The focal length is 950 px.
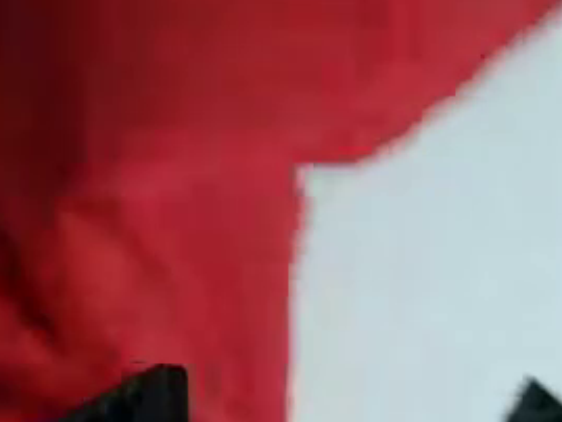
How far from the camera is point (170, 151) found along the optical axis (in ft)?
0.648

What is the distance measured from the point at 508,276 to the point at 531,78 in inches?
1.88

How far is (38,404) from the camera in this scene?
7.94 inches

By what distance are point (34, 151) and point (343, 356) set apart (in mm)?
89

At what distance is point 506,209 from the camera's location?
0.234 meters

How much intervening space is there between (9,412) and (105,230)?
45mm

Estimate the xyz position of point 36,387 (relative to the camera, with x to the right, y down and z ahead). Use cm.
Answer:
(-5.3, 3.9, 20.3)

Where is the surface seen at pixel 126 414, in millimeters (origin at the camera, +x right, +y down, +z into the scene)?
(-20, 26, 120)

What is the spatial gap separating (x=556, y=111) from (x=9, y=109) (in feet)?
0.419

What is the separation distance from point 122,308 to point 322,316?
0.171ft

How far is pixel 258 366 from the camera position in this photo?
0.219 m

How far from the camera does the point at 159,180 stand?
199mm

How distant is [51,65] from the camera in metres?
0.199

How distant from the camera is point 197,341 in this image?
0.211 meters

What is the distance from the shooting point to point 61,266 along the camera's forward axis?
0.196m

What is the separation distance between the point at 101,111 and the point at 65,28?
2.0 cm

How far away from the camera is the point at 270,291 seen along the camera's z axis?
0.219 meters

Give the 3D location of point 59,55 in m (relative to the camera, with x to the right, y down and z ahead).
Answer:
(-0.047, -0.033, 0.198)
